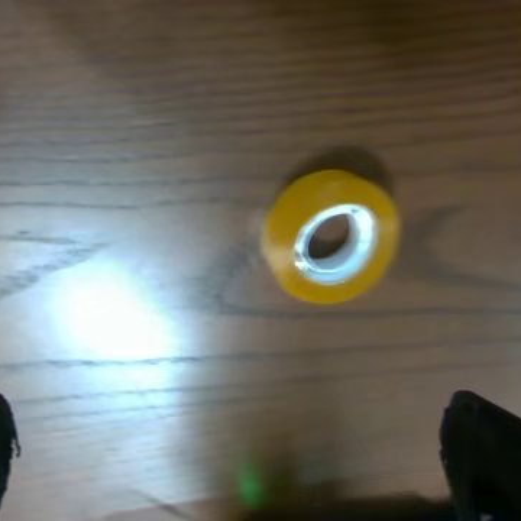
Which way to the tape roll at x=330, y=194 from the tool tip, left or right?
right

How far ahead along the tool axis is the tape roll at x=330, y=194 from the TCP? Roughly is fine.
11 centimeters

